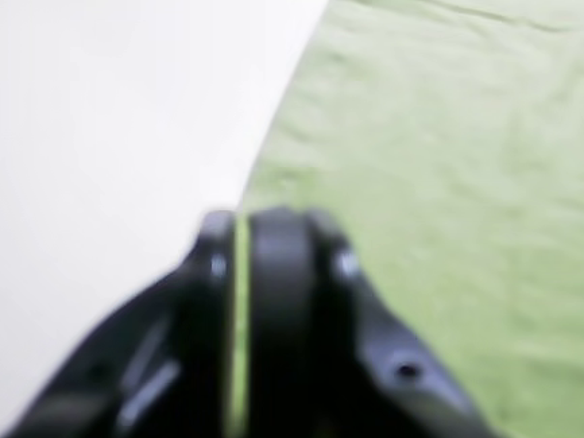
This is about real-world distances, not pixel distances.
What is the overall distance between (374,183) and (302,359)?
0.20m

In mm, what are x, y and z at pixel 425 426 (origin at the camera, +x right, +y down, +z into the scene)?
(14, 21, 74)

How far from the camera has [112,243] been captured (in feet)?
0.87

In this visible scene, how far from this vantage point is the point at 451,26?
0.35 metres

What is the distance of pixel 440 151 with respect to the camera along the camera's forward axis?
30.1cm

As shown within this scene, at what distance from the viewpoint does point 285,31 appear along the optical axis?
0.34 metres

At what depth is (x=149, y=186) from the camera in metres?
0.28

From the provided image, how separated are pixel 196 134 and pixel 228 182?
2.9cm

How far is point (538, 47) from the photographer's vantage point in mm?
341

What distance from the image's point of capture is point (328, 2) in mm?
357

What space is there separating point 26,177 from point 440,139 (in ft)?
0.54

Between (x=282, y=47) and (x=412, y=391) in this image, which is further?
(x=282, y=47)

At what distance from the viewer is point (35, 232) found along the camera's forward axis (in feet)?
0.88

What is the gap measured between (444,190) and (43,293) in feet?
0.50

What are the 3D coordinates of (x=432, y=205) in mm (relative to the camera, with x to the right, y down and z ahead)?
(53, -4, 283)

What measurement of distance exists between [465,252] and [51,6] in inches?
8.60

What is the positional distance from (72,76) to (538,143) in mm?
195

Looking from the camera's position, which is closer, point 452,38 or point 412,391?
point 412,391

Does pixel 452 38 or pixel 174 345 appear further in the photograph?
pixel 452 38

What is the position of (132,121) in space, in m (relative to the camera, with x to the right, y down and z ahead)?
(-0.065, -0.038, 0.303)

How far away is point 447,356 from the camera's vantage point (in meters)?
0.24
